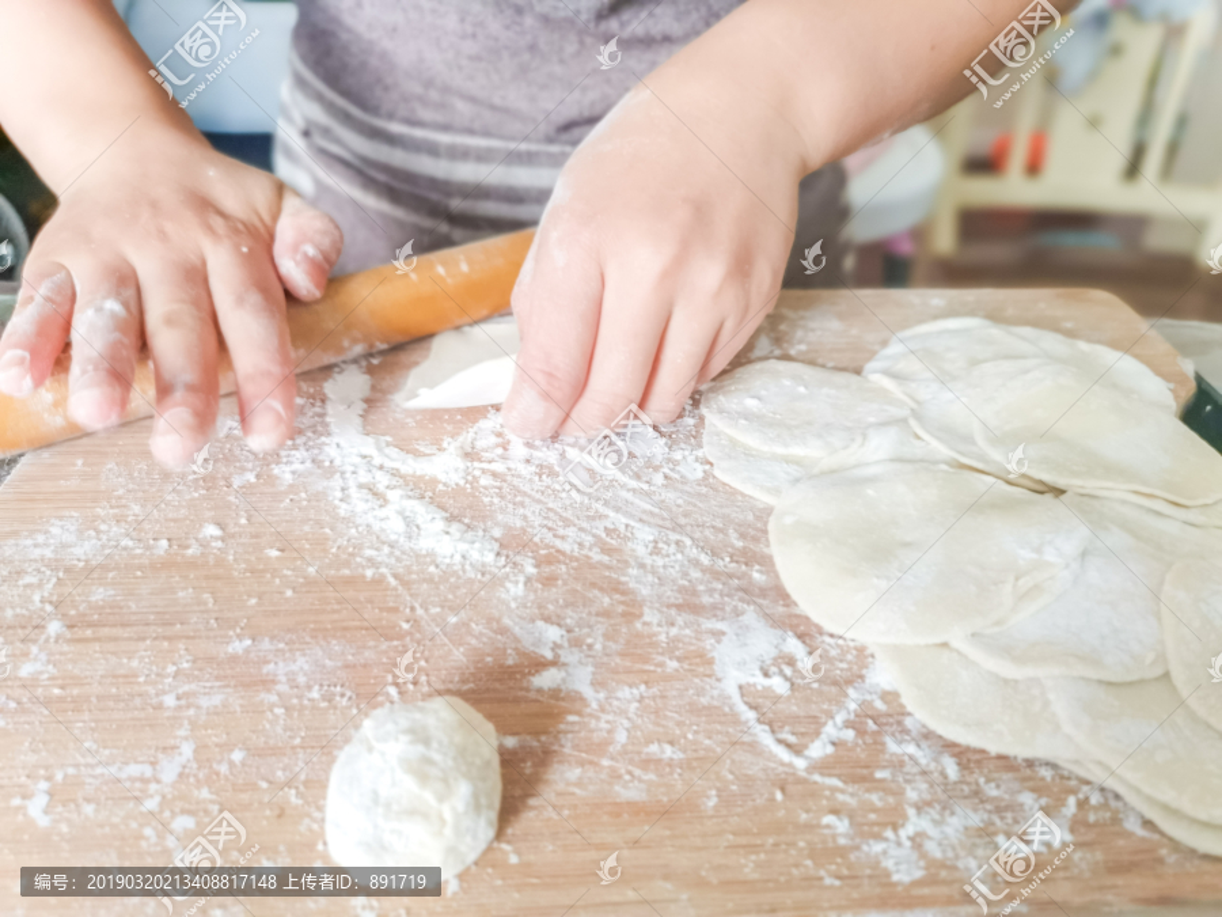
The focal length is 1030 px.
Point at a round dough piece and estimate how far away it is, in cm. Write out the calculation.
Location: (918, 549)
Edges: (771, 546), (1081, 552)
Apparent span = √((1081 - 771)² + (552 - 546)²) = 310 px
True span ≈ 8.7 cm
Distance from the camera = focal length · true span / apparent span = 1030 · 8.7 / 310 = 28.9 cm
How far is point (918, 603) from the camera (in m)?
0.277
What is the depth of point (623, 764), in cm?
25.6
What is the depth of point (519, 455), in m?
0.333
